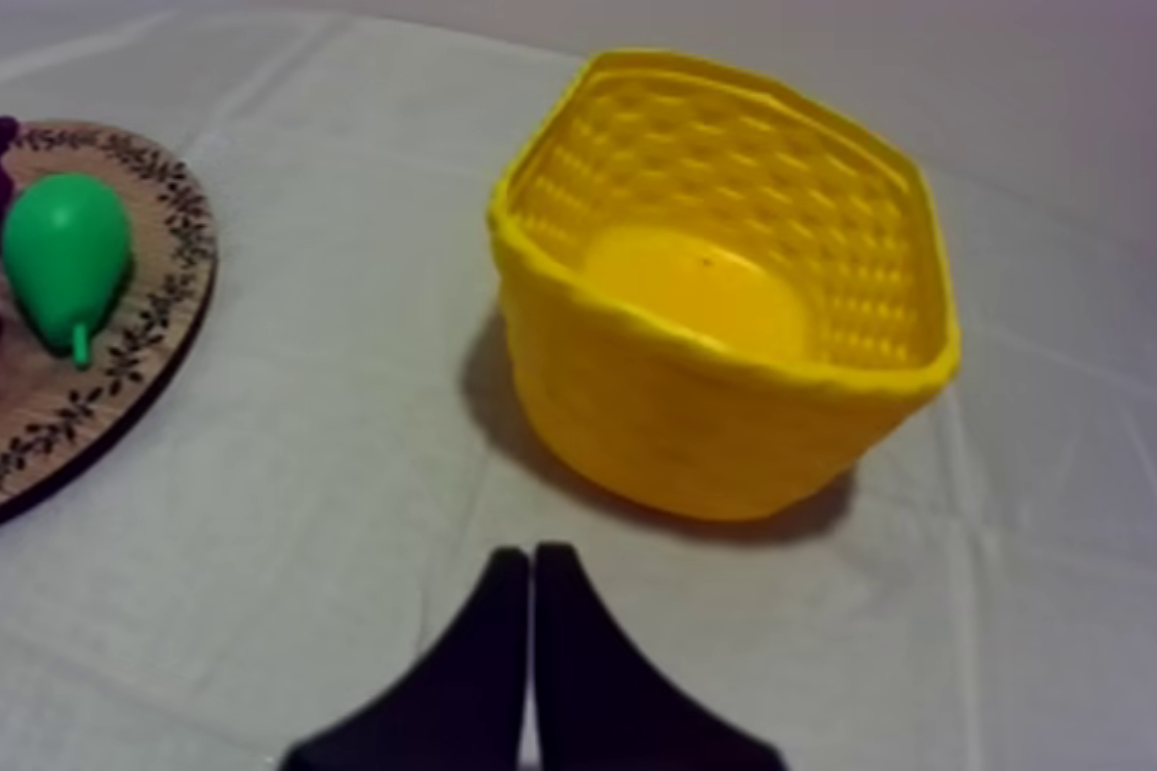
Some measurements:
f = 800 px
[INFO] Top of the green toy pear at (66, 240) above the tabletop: 5.9 cm.
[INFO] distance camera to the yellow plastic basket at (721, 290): 43.1 cm.
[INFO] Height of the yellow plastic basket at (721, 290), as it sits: 10.9 cm.
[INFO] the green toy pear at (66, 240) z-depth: 29.2 cm.
